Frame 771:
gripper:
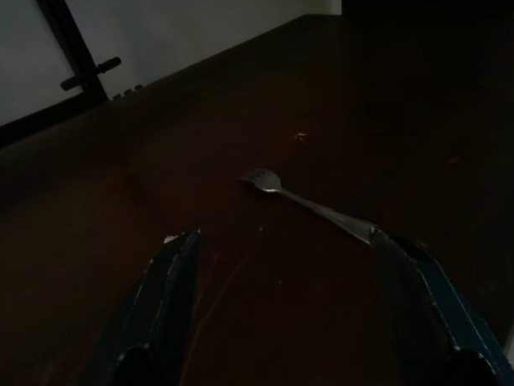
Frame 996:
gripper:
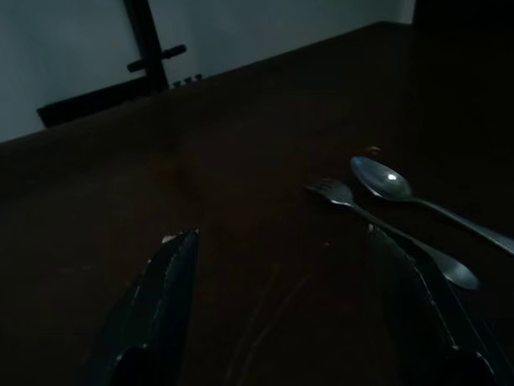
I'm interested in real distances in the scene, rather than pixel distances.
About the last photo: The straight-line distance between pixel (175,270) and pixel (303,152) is 0.325 meters.
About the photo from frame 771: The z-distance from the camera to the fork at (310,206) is 0.297 meters.
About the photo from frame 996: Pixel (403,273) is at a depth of 0.087 meters.
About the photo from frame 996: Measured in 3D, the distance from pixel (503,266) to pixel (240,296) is 0.183 meters.
